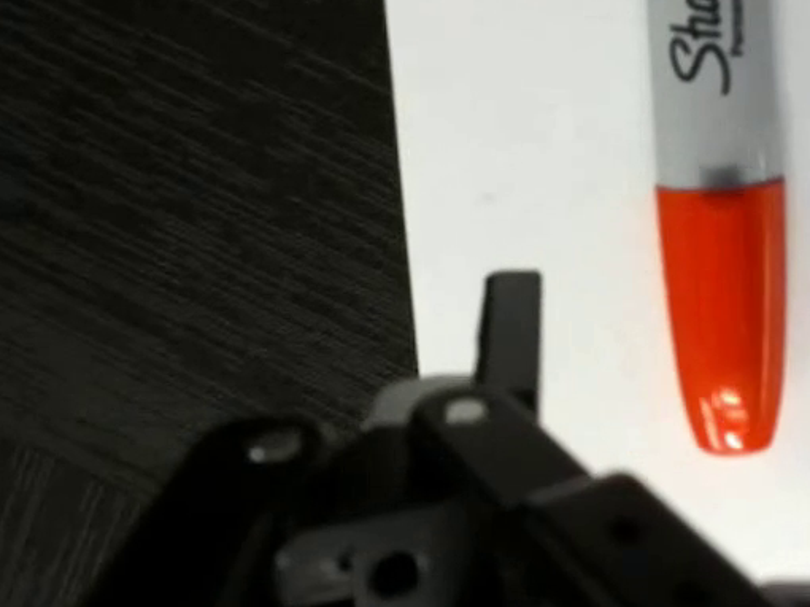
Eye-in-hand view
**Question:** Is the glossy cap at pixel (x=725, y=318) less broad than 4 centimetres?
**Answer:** Yes

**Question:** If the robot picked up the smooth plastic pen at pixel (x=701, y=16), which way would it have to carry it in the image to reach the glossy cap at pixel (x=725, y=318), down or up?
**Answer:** down

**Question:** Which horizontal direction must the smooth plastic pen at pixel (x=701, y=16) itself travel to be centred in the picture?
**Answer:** left

